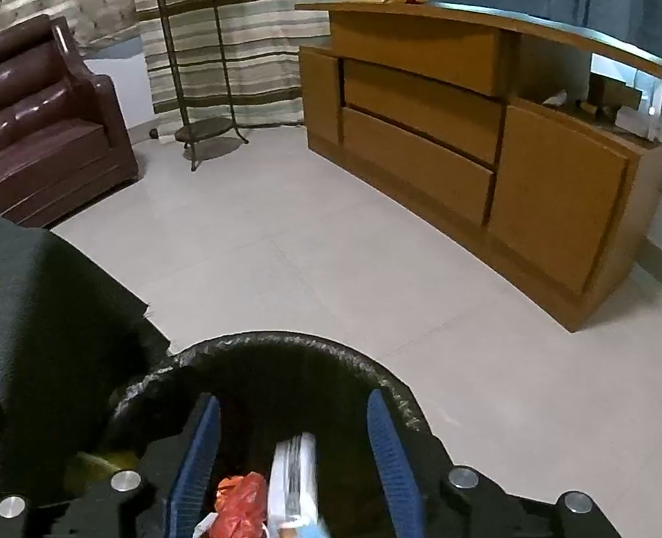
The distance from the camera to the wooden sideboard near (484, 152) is 94 centimeters.
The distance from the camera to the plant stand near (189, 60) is 174 centimeters.
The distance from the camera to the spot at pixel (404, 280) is 108 centimeters.
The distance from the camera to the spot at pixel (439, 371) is 84 centimeters.
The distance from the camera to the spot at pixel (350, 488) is 27 centimeters.
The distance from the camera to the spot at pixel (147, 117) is 207 centimeters.
